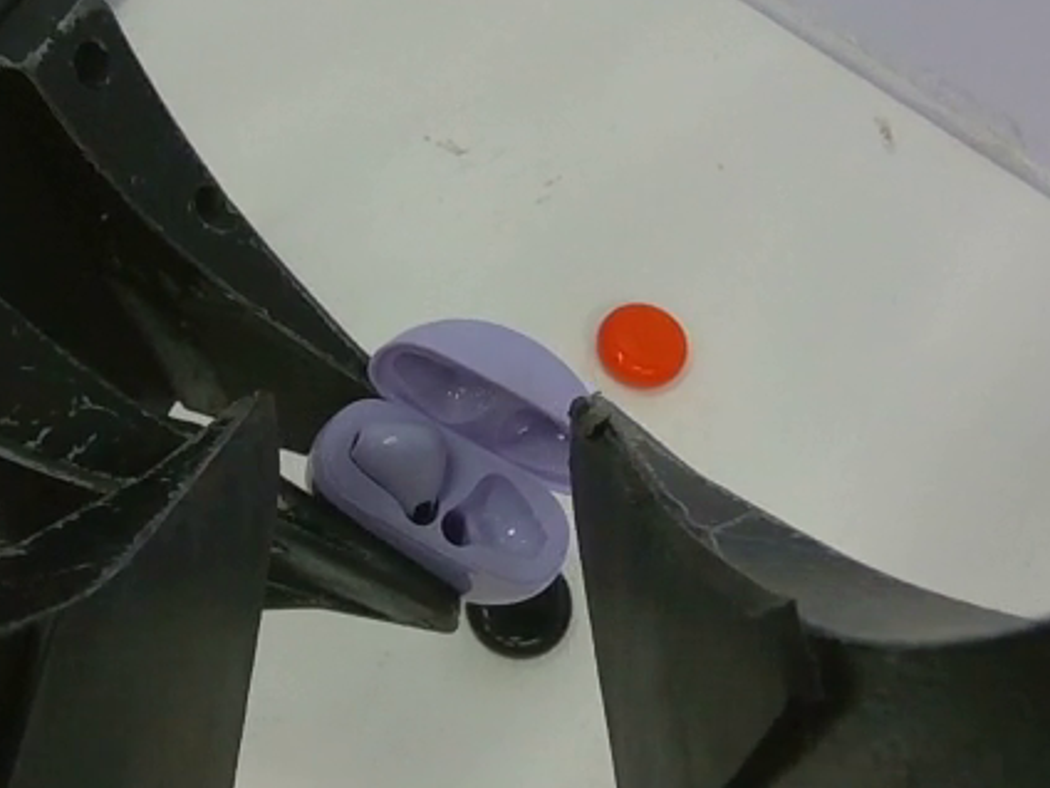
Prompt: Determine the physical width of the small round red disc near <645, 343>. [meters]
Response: 0.049

